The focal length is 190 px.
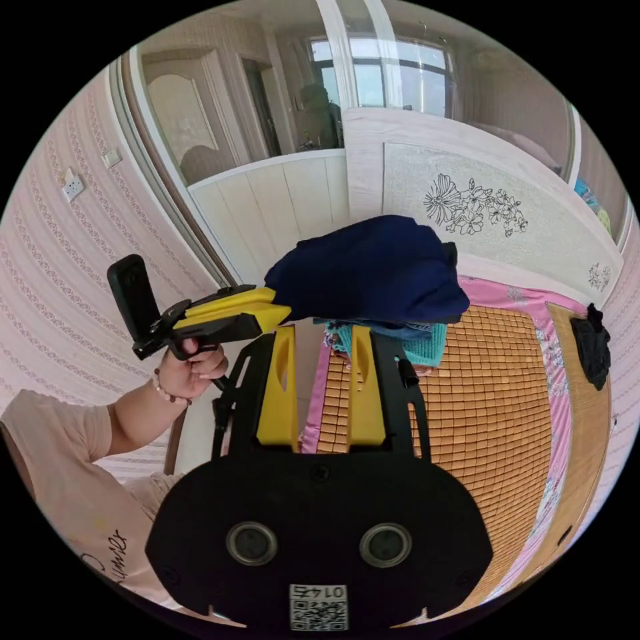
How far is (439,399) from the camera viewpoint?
415 mm

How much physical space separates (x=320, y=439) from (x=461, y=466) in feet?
1.280

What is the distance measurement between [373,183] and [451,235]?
0.797 ft

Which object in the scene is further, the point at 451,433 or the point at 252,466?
the point at 451,433

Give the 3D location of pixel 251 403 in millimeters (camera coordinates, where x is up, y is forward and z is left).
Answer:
(-31, 69, 28)

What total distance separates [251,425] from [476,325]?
0.670 metres

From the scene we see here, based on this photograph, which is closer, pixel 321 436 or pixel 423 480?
pixel 423 480

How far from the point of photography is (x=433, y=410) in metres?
0.404

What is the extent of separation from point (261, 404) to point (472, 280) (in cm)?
67.4

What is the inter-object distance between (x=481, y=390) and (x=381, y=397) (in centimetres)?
56.3

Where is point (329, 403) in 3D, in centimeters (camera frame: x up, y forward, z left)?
(-20.9, 49.1, -2.5)

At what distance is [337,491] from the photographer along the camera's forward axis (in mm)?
39

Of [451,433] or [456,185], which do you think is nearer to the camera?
[456,185]

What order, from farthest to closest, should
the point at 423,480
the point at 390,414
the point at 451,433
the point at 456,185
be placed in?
1. the point at 451,433
2. the point at 456,185
3. the point at 390,414
4. the point at 423,480

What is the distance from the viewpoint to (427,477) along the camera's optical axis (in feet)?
0.131

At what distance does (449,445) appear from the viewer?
0.350 m

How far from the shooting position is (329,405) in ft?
1.601

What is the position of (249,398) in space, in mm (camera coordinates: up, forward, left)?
(-30, 71, 30)

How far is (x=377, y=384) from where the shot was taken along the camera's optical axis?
78 millimetres

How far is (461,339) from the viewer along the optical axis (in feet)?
1.577

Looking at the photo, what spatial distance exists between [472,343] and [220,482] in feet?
2.165

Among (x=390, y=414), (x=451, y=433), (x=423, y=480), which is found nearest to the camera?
(x=423, y=480)

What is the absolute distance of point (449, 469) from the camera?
1.028 feet
